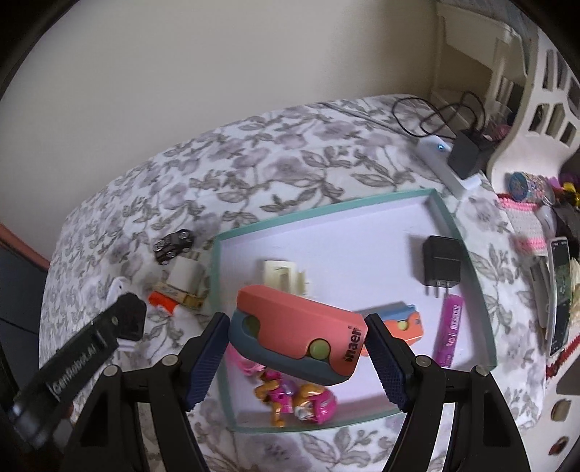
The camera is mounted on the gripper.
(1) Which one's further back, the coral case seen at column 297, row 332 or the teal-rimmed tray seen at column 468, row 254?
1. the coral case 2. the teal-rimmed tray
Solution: 2
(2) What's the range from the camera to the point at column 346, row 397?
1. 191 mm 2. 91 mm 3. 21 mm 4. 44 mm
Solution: 1
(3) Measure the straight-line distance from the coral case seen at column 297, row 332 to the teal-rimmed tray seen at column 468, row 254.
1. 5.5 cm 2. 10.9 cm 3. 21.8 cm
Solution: 3
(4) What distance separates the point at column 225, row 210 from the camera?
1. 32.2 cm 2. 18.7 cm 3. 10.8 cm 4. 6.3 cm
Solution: 1
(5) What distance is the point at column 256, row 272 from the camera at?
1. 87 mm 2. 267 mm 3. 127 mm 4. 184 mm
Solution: 2
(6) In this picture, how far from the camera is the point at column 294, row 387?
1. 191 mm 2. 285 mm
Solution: 1
